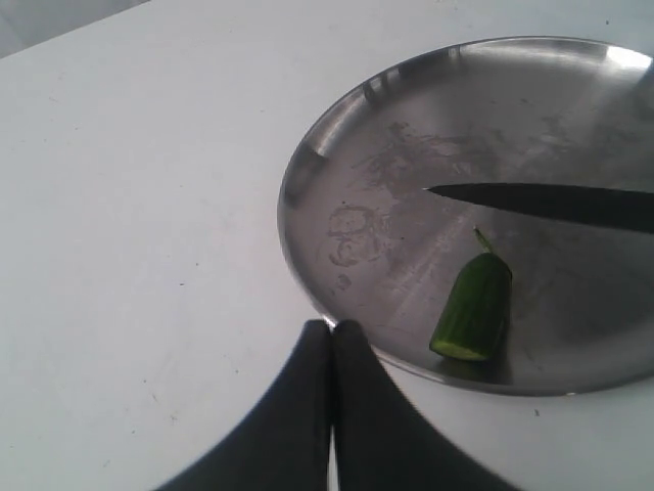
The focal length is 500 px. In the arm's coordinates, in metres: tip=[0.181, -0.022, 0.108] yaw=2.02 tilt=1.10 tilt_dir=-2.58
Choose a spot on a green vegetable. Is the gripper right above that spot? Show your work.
Green vegetable: at (473, 321)
Where the gripper would land: (385, 481)
Offset right in the picture: about 0.044 m
Offset up in the picture: about 0.054 m
Picture right, in the arm's axes = (cos(yaw), sin(yaw)) = (cos(2.02), sin(2.02)) = (-0.434, 0.901)
Picture up, in the arm's axes = (-sin(yaw), cos(yaw)) = (-0.901, -0.434)
Move = offset right * picture right + offset up * picture up = 0.044 * (-0.434, 0.901) + 0.054 * (-0.901, -0.434) = (-0.068, 0.016) m
Goal = tip + move = (0.181, -0.022) + (-0.068, 0.016) = (0.113, -0.006) m
Distance to move = sqrt((-0.068)^2 + 0.016^2) = 0.070 m
Lined up (within 0.02 m)? 0.070 >= 0.02, so no
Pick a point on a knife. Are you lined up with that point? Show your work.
Knife: at (598, 207)
Where the gripper would land: (385, 481)
Offset right in the picture: about 0.117 m
Offset up in the picture: about 0.120 m
Picture right, in the arm's axes = (cos(yaw), sin(yaw)) = (cos(2.02), sin(2.02)) = (-0.434, 0.901)
Picture up, in the arm's axes = (-sin(yaw), cos(yaw)) = (-0.901, -0.434)
Move = offset right * picture right + offset up * picture up = 0.117 * (-0.434, 0.901) + 0.120 * (-0.901, -0.434) = (-0.159, 0.053) m
Goal = tip + move = (0.181, -0.022) + (-0.159, 0.053) = (0.022, 0.031) m
Distance to move = sqrt((-0.159)^2 + 0.053^2) = 0.168 m
Lined up (within 0.02 m)? 0.168 >= 0.02, so no
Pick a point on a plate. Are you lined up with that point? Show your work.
Plate: at (516, 109)
Where the gripper would land: (385, 481)
Offset right in the picture: about 0.098 m
Offset up in the picture: about 0.208 m
Picture right, in the arm's axes = (cos(yaw), sin(yaw)) = (cos(2.02), sin(2.02)) = (-0.434, 0.901)
Picture up, in the arm's axes = (-sin(yaw), cos(yaw)) = (-0.901, -0.434)
Move = offset right * picture right + offset up * picture up = 0.098 * (-0.434, 0.901) + 0.208 * (-0.901, -0.434) = (-0.230, -0.002) m
Goal = tip + move = (0.181, -0.022) + (-0.230, -0.002) = (-0.049, -0.024) m
Distance to move = sqrt((-0.230)^2 + (-0.002)^2) = 0.230 m
Lined up (within 0.02 m)? 0.230 >= 0.02, so no
